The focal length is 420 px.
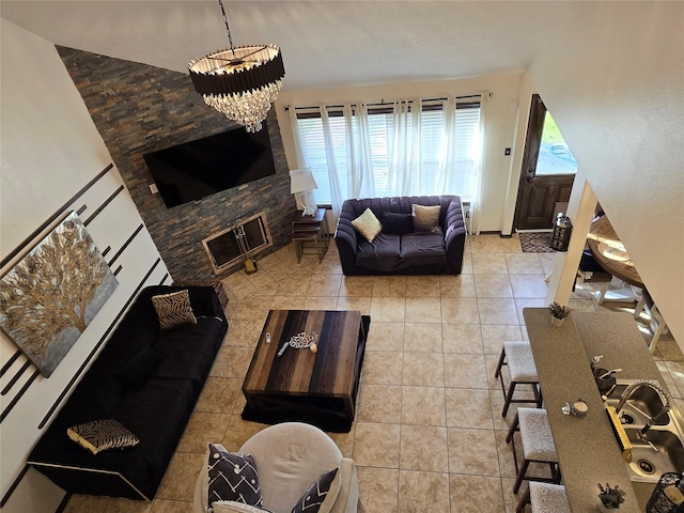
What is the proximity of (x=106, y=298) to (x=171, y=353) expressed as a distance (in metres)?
0.88

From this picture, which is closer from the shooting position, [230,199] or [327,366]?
[327,366]

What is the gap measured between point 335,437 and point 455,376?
140cm

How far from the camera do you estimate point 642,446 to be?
9.02 feet

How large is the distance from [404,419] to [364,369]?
2.39ft

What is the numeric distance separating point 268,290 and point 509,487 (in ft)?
12.2

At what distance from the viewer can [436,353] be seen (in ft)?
15.2

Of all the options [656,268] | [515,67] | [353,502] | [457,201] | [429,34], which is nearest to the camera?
[656,268]

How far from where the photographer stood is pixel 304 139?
6.02 meters

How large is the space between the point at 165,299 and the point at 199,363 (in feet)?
2.93

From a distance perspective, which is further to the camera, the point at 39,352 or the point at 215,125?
the point at 215,125

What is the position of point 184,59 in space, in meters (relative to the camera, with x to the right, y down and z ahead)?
(-1.66, -2.07, 4.38)

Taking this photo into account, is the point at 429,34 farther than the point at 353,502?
Yes

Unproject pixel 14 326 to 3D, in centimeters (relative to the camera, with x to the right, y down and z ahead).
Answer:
(-265, 57, 337)

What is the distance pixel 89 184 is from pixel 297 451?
336cm

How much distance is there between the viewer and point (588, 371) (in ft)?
10.2

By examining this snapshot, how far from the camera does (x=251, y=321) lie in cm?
540

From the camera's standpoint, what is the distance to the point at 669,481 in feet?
7.18

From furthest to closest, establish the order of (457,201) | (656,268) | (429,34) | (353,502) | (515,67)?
1. (457,201)
2. (515,67)
3. (429,34)
4. (353,502)
5. (656,268)

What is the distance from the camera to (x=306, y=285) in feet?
19.2

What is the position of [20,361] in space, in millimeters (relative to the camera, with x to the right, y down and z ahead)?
(-2652, 869, 3441)

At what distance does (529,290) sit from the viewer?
17.5ft

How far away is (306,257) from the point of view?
21.1ft
